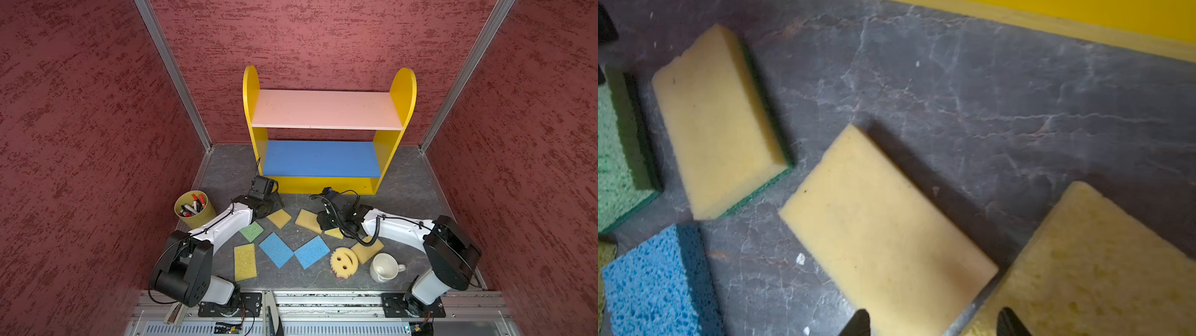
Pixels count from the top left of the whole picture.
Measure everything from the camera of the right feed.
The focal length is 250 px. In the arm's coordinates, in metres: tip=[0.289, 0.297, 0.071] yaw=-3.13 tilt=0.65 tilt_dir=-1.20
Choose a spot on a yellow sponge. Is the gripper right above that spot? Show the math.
Yellow sponge: at (1089, 274)
Where the gripper would land: (945, 295)
Offset right in the image ≈ 0.069 m
Offset up in the image ≈ 0.011 m
Image right, in the arm's axes = (cos(yaw), sin(yaw)) = (cos(-3.13), sin(-3.13)) = (-1.000, -0.012)
Image up, in the arm's axes = (-sin(yaw), cos(yaw)) = (0.012, -1.000)
Move = offset right × image right + offset up × image up = 0.069 × (-1.000, -0.012) + 0.011 × (0.012, -1.000) = (-0.069, -0.012) m
Target = tip + move = (0.289, 0.297) + (-0.069, -0.012) = (0.220, 0.285) m
Distance to move = √((-0.069)² + (-0.012)²) = 0.070 m
Lined up (within 0.02 m)? 0.070 ≥ 0.02, so no
